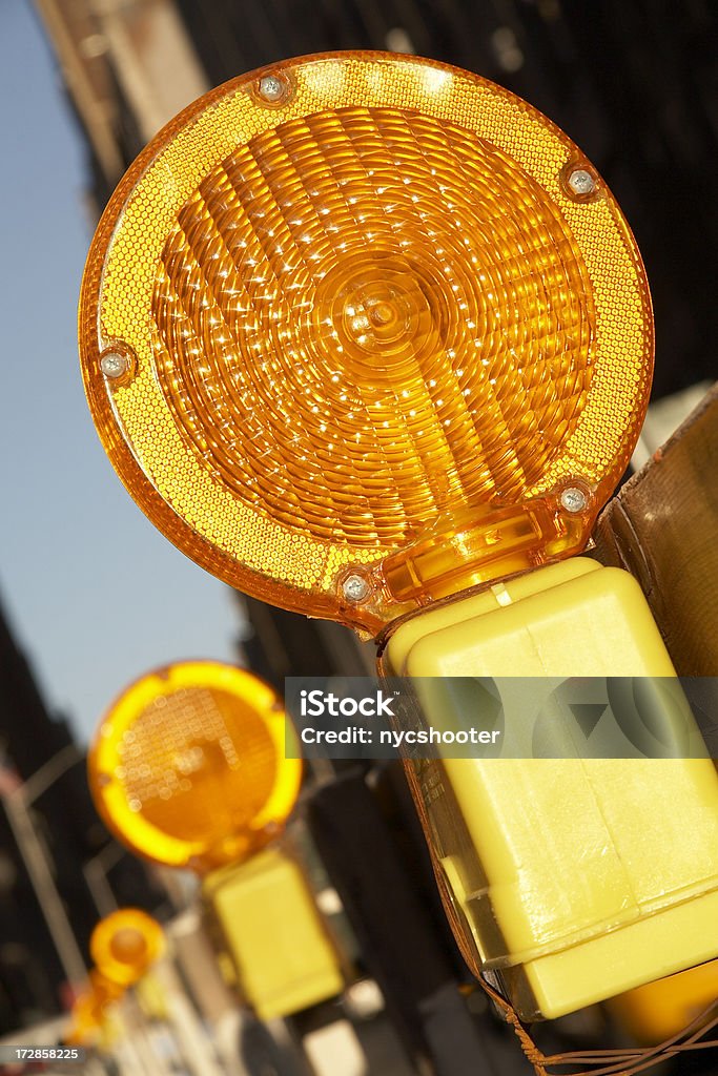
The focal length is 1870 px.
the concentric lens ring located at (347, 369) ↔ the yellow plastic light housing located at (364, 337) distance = 1.4 cm
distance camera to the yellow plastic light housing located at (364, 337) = 73.4 cm
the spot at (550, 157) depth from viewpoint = 74.4 cm
